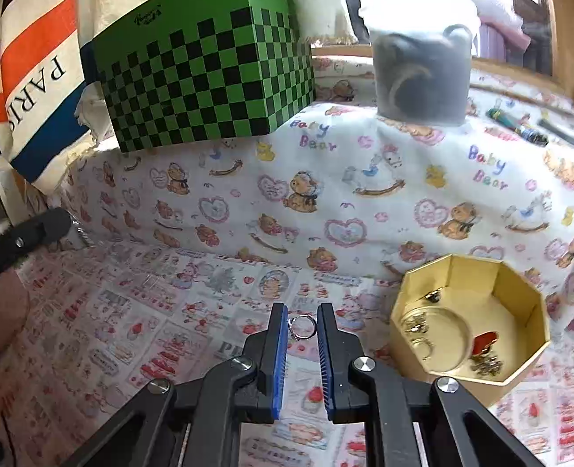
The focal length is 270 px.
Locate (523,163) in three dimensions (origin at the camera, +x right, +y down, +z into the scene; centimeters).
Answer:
(16.8, -5.2, 13.5)

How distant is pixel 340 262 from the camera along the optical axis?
0.256 metres

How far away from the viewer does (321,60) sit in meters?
0.253

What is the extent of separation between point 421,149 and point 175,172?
0.227m

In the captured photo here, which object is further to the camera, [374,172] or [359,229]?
[359,229]

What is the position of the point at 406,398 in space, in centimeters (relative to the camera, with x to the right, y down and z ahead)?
(3.3, 4.6, 6.0)

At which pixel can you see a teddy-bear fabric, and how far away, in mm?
(390, 191), 198 mm

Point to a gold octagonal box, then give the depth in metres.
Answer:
(522, 293), 0.155 metres

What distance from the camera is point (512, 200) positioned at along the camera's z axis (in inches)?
5.96

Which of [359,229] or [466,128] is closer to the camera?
[466,128]

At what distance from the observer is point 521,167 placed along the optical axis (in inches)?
5.37

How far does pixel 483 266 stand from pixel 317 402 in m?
0.177

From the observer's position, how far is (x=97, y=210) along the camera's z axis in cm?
35.8

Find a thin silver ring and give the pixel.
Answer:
[302, 326]

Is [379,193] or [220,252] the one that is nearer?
[379,193]

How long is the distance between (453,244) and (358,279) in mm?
96

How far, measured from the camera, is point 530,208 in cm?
14.6

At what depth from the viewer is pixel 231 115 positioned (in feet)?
0.592

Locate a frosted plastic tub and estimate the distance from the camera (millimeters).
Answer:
[421, 61], 145 millimeters

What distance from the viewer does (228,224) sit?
0.914ft

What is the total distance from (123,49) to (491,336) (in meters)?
0.378
